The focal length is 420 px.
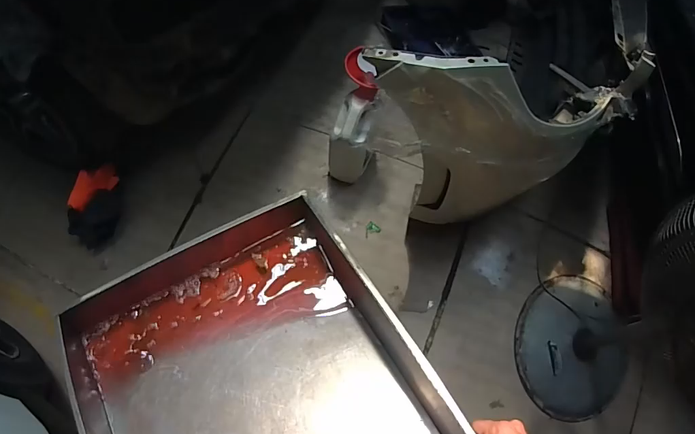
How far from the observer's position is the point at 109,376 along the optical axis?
563mm

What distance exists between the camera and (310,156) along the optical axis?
134.3cm

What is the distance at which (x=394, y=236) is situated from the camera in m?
1.244

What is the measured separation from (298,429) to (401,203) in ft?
2.856

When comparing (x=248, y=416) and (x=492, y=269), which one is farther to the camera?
(x=492, y=269)

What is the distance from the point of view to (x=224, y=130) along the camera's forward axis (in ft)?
4.299

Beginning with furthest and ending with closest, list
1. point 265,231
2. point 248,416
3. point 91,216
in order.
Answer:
point 91,216, point 265,231, point 248,416

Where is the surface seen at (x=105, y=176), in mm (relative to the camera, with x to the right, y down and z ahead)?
(-738, -150, 1144)

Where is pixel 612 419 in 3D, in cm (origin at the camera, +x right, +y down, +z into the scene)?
(88.5, 61.3, 104.8)

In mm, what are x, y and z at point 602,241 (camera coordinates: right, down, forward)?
(912, 53, 1300)

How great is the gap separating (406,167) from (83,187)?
104.6 centimetres

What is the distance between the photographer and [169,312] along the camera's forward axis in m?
0.629

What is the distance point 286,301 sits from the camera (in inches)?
25.62

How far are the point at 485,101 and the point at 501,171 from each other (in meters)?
0.223

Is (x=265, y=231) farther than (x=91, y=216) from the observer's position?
No

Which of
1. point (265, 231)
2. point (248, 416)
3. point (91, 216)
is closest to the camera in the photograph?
point (248, 416)

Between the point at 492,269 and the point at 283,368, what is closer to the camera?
the point at 283,368

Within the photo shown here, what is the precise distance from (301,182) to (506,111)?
2.389 ft

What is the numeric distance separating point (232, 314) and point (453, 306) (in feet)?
2.429

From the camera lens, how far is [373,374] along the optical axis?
576 mm

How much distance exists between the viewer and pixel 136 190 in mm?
1180

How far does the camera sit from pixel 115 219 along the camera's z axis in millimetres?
1157

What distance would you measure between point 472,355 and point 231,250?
2.549 feet
